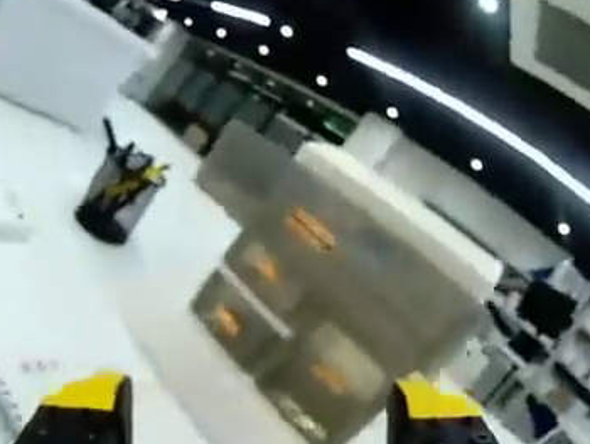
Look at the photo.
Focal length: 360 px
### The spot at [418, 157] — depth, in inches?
212.9 in

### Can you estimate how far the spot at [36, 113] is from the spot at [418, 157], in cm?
550.6 cm

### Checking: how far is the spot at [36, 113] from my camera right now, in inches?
22.4 in

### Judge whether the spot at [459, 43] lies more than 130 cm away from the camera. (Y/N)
Y

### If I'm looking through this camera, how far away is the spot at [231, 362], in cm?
34.4 cm

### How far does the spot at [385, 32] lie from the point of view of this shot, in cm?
338.4 cm

